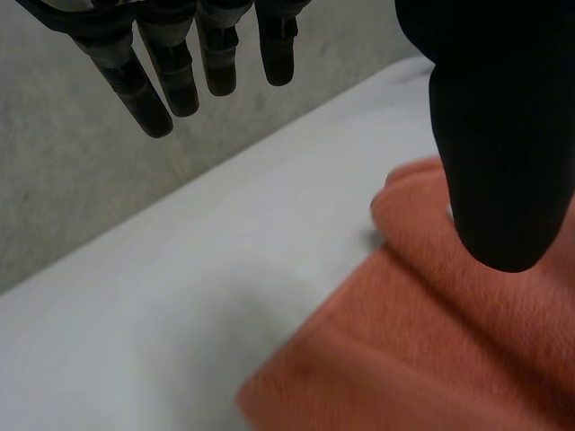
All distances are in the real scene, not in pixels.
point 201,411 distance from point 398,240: 165 mm
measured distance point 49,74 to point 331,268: 474 mm
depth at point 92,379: 264 mm
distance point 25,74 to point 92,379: 416 mm
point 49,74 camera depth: 475 mm
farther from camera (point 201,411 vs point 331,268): point 331,268
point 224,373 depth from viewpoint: 223 mm
